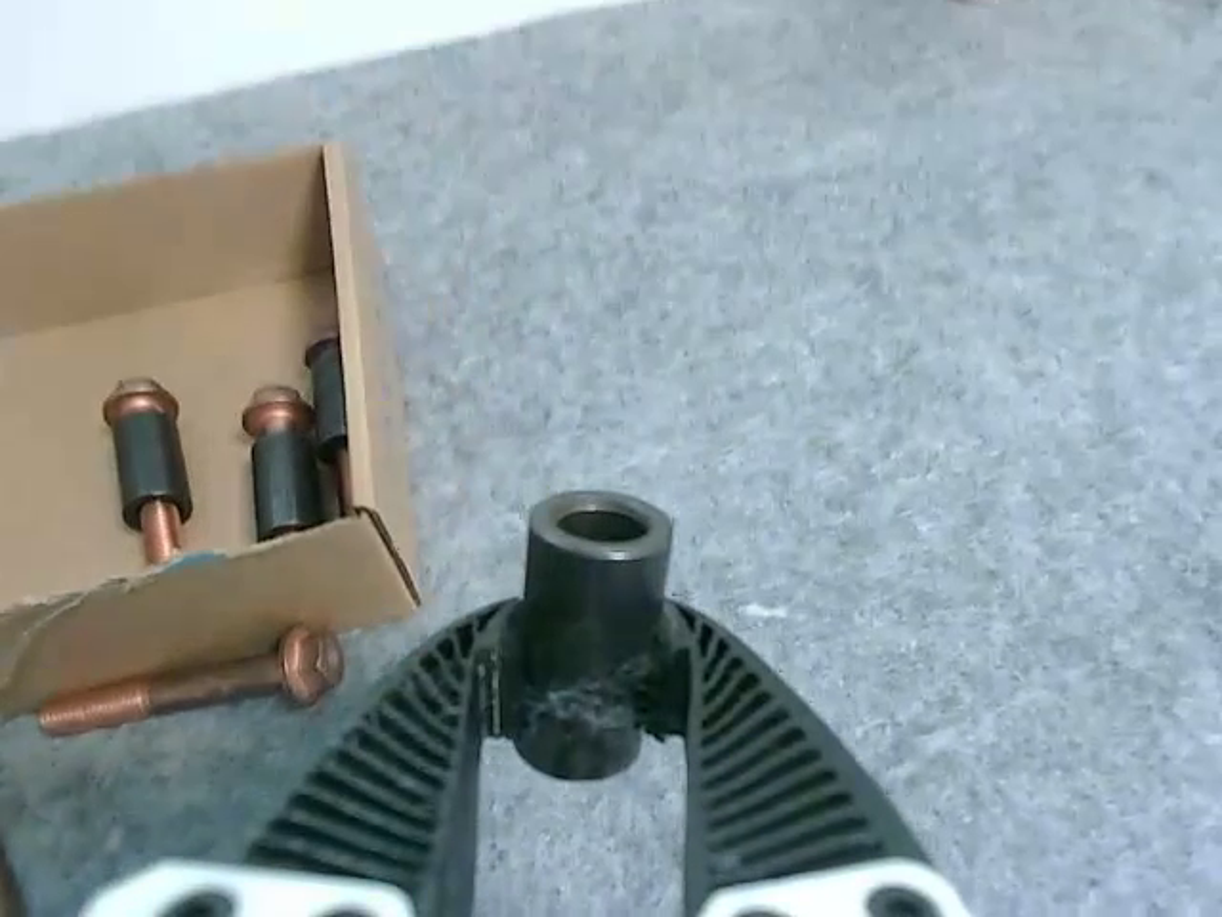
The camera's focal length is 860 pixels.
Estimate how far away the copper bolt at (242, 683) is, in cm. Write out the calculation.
Physical span ≈ 7.3 cm
Edge pixels: (69, 735), (340, 655)
Span in pixels = √((340 - 69)² + (735 - 655)²) = 283 px
Distance = focal length × physical span / span in pixels = 860 × 7.3 / 283 = 22.2 cm
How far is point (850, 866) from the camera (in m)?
0.08
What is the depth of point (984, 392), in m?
0.28
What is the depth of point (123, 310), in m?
0.32
